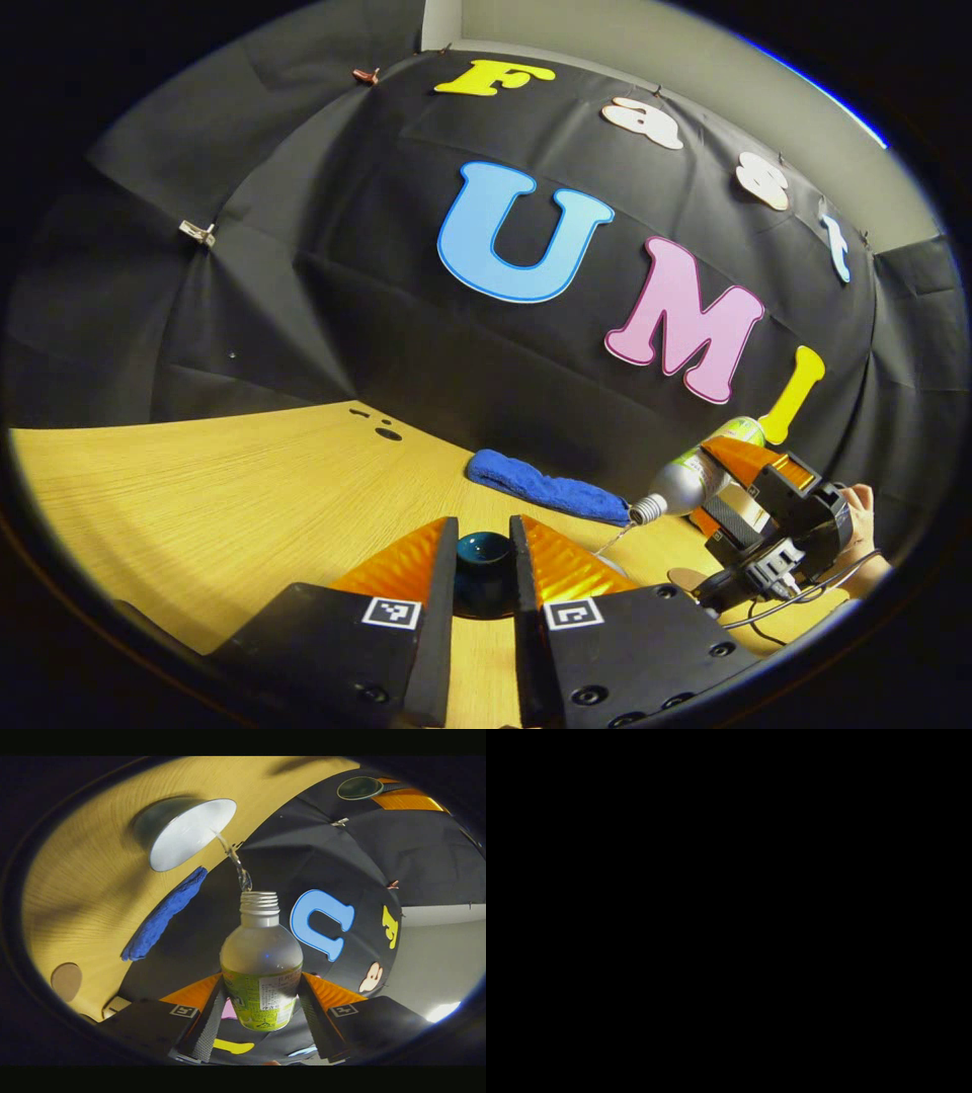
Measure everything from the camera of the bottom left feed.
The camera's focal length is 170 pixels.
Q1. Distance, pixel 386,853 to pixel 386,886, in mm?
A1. 176mm

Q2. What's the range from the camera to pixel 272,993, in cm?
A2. 9.3cm

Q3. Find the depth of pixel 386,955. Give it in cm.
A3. 53.1cm

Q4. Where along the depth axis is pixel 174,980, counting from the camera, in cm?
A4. 45.6cm

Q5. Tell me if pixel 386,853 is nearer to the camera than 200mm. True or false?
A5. false

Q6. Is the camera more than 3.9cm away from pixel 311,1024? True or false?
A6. true

